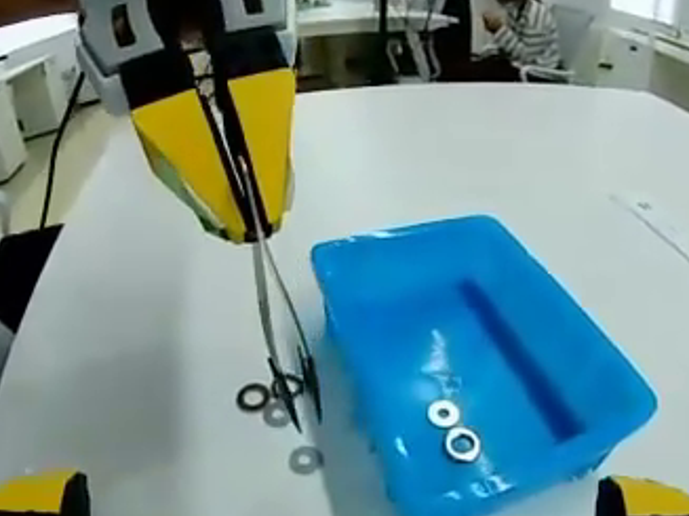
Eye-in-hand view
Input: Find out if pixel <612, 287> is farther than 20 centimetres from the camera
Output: Yes
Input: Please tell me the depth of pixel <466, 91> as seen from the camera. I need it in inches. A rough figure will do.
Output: 29 inches
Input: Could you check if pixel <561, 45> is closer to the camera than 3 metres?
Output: Yes
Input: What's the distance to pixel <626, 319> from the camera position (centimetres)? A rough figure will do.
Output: 27 centimetres
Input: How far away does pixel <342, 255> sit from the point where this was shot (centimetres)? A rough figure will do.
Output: 26 centimetres
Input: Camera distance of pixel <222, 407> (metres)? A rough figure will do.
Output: 0.23 metres
